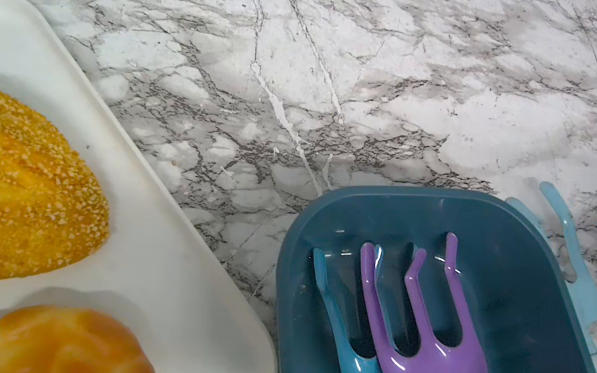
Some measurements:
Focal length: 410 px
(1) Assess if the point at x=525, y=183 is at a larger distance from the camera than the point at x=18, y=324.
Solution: Yes.
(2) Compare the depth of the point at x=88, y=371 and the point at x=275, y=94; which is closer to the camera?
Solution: The point at x=88, y=371 is nearer.
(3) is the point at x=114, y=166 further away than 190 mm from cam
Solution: Yes.
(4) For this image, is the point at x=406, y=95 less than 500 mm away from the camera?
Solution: Yes.
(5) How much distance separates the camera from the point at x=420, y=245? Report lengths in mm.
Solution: Maybe 259 mm.
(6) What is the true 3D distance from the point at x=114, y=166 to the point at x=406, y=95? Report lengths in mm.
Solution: My estimate is 229 mm.
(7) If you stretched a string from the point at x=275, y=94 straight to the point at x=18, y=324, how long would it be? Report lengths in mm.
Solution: Approximately 205 mm.
